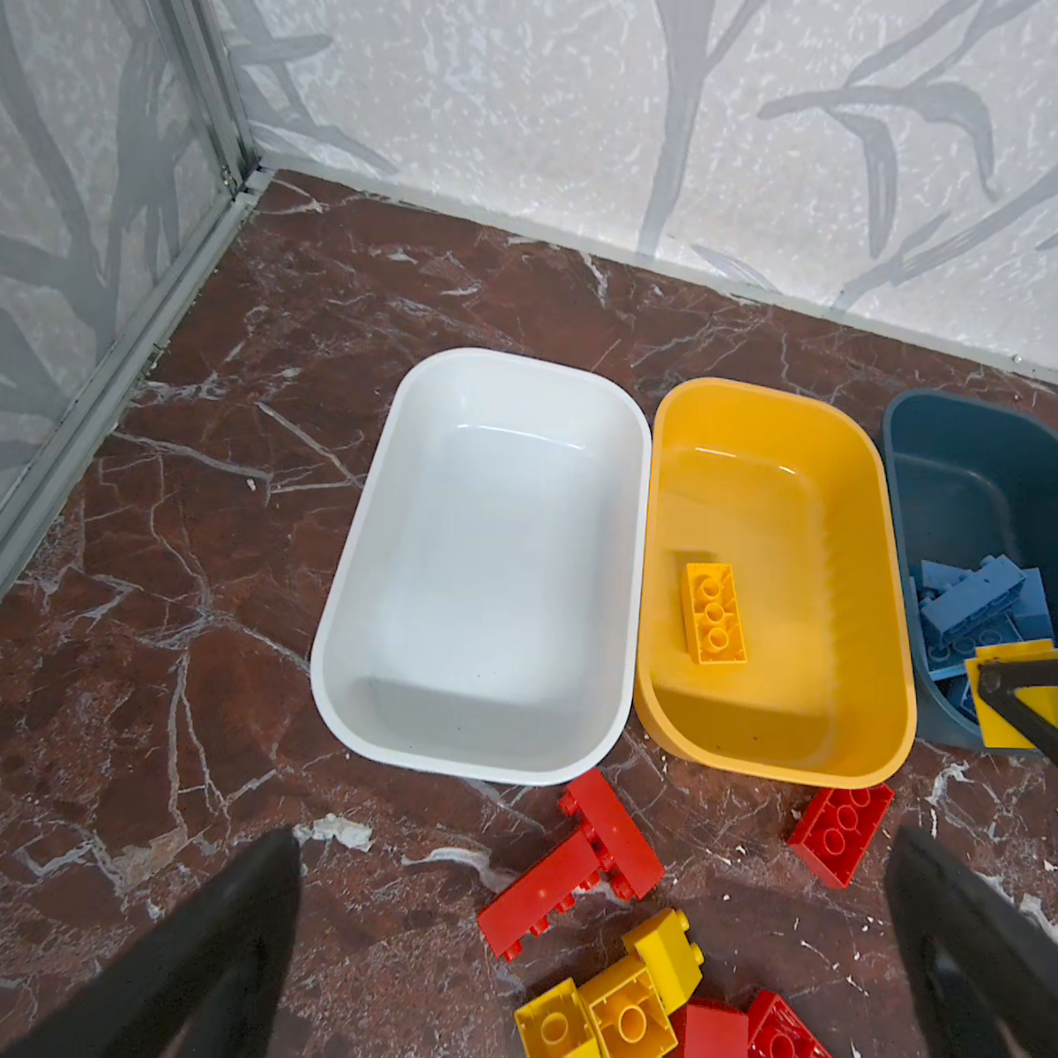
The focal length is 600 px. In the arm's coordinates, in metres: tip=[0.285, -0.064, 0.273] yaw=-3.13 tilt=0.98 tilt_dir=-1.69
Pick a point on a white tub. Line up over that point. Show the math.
White tub: pixel (474, 644)
Where the gripper would land: (494, 876)
Gap right in the image ≈ -0.021 m
Gap up in the image ≈ 0.119 m
Image right, in the arm's axes = (cos(yaw), sin(yaw)) = (cos(-3.13), sin(-3.13)) = (-1.000, -0.012)
Image up, in the arm's axes = (-sin(yaw), cos(yaw)) = (0.012, -1.000)
Move = gap right × image right + gap up × image up = -0.021 × (-1.000, -0.012) + 0.119 × (0.012, -1.000) = (0.022, -0.119) m
New position = tip + move = (0.285, -0.064) + (0.022, -0.119) = (0.307, -0.183) m
Distance to move = √(0.022² + (-0.119)²) = 0.121 m
Lined up before the move (within 0.02 m)? 0.121 ≥ 0.02, so no
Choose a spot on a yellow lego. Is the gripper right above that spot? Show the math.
Yellow lego: pixel (715, 641)
Where the gripper would land: (494, 876)
Gap right in the image ≈ 0.132 m
Gap up in the image ≈ 0.124 m
Image right, in the arm's axes = (cos(yaw), sin(yaw)) = (cos(-3.13), sin(-3.13)) = (-1.000, -0.012)
Image up, in the arm's axes = (-sin(yaw), cos(yaw)) = (0.012, -1.000)
Move = gap right × image right + gap up × image up = 0.132 × (-1.000, -0.012) + 0.124 × (0.012, -1.000) = (-0.131, -0.126) m
New position = tip + move = (0.285, -0.064) + (-0.131, -0.126) = (0.154, -0.190) m
Distance to move = √((-0.131)² + (-0.126)²) = 0.182 m
Lined up (within 0.02 m)? 0.182 ≥ 0.02, so no
